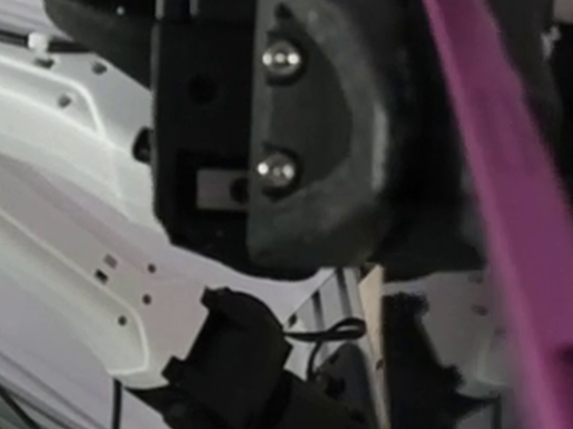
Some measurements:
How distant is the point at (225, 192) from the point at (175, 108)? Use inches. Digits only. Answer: 0.9
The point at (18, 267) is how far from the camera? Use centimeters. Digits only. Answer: 49.9
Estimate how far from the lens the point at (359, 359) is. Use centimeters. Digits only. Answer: 68.1
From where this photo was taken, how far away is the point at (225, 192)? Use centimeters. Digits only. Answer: 21.2
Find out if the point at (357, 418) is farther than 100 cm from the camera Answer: No
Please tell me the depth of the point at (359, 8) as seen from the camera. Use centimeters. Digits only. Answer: 14.5
